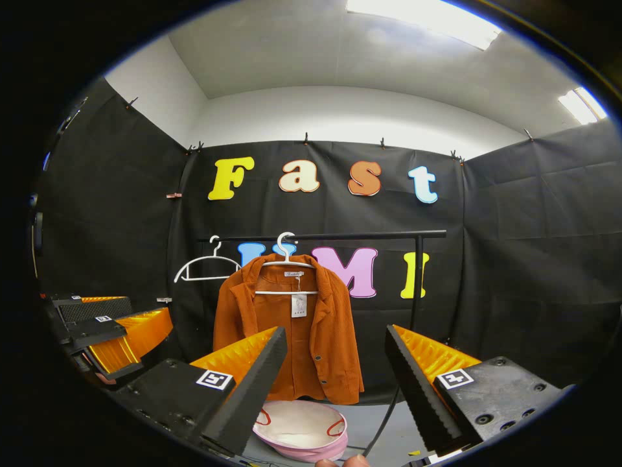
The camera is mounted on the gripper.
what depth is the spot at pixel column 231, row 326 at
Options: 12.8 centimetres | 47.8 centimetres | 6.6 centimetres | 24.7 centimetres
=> 47.8 centimetres
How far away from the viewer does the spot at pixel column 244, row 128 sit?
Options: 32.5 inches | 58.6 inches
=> 58.6 inches
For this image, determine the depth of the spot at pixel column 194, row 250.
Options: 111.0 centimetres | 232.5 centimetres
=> 111.0 centimetres
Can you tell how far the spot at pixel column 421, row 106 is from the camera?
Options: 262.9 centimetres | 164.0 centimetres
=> 164.0 centimetres
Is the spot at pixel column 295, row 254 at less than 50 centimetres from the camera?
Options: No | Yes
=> No
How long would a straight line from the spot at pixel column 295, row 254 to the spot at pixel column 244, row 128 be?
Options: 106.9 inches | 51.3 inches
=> 51.3 inches
